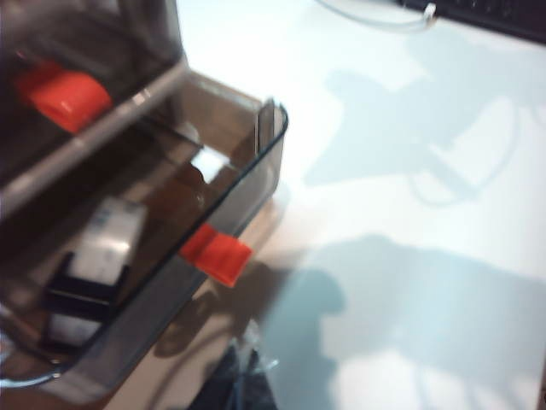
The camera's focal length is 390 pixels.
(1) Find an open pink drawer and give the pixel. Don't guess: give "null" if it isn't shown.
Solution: null
(2) Which of the drawer @ (247, 180) and the surface at (310, 146) is at the front, depth-wise? Don't guess: give "null" if it isn't shown.
Solution: the drawer @ (247, 180)
